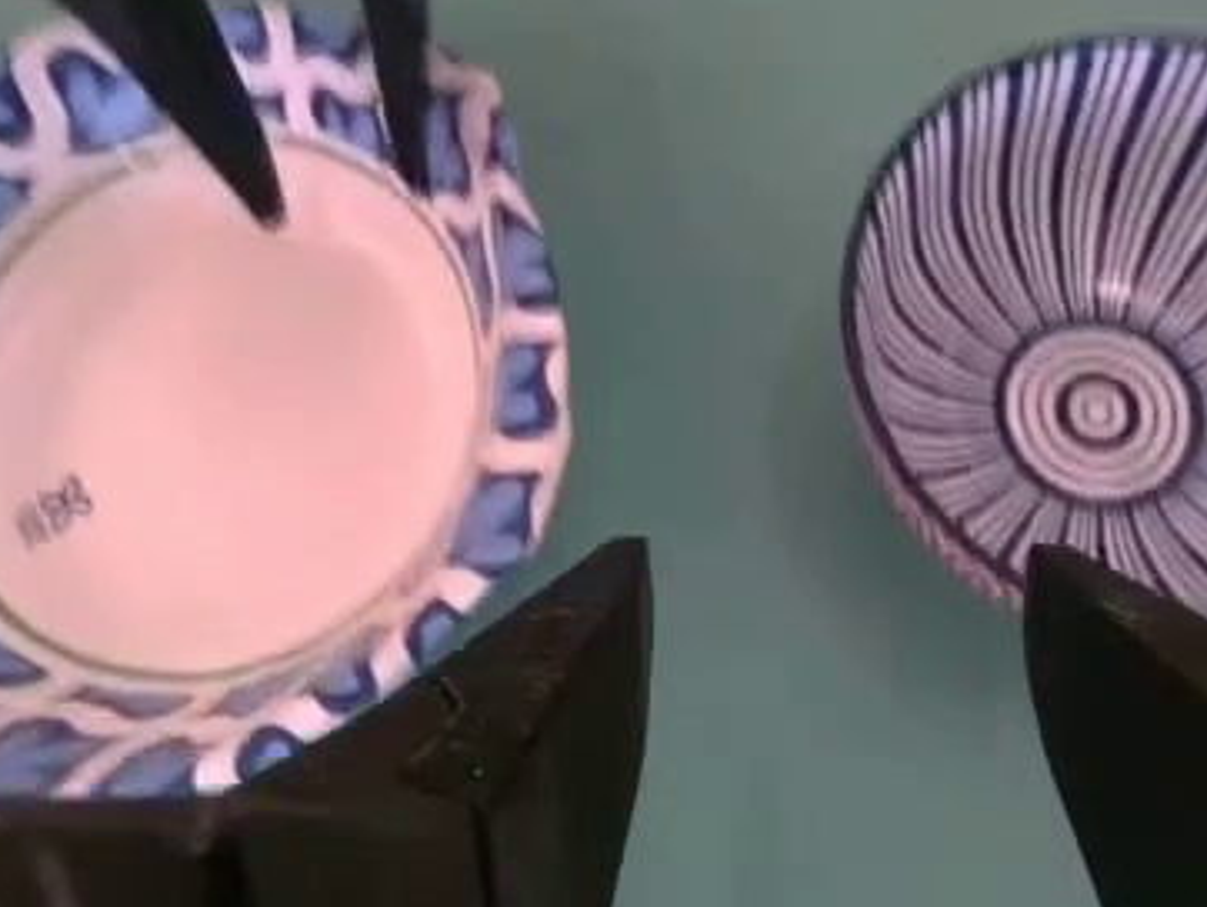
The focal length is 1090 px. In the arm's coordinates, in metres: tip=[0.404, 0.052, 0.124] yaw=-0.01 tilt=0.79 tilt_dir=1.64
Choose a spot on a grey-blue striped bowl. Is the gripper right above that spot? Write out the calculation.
Grey-blue striped bowl: pixel (1181, 328)
Going straight down, the gripper lands at: (840, 753)
Error right in the picture ~ 0.078 m
Error up in the picture ~ 0.089 m
Picture right, in the arm's axes = (cos(yaw), sin(yaw)) = (cos(-0.01), sin(-0.01)) = (1.000, -0.010)
Picture up, in the arm's axes = (-sin(yaw), cos(yaw)) = (0.010, 1.000)
Move = error right * picture right + error up * picture up = 0.078 * (1.000, -0.010) + 0.089 * (0.010, 1.000) = (0.079, 0.088) m
New position = tip + move = (0.404, 0.052) + (0.079, 0.088) = (0.483, 0.140) m
Length of the move = sqrt(0.079**2 + 0.088**2) = 0.118 m
Lined up (within 0.02 m)? 0.118 >= 0.02, so no
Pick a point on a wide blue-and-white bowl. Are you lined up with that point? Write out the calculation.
Wide blue-and-white bowl: pixel (101, 431)
Going straight down, the gripper lands at: (840, 753)
Error right in the picture ~ -0.171 m
Error up in the picture ~ 0.070 m
Picture right, in the arm's axes = (cos(yaw), sin(yaw)) = (cos(-0.01), sin(-0.01)) = (1.000, -0.010)
Picture up, in the arm's axes = (-sin(yaw), cos(yaw)) = (0.010, 1.000)
Move = error right * picture right + error up * picture up = -0.171 * (1.000, -0.010) + 0.070 * (0.010, 1.000) = (-0.170, 0.072) m
New position = tip + move = (0.404, 0.052) + (-0.170, 0.072) = (0.234, 0.124) m
Length of the move = sqrt((-0.170)**2 + 0.072**2) = 0.185 m
Lined up (within 0.02 m)? 0.185 >= 0.02, so no
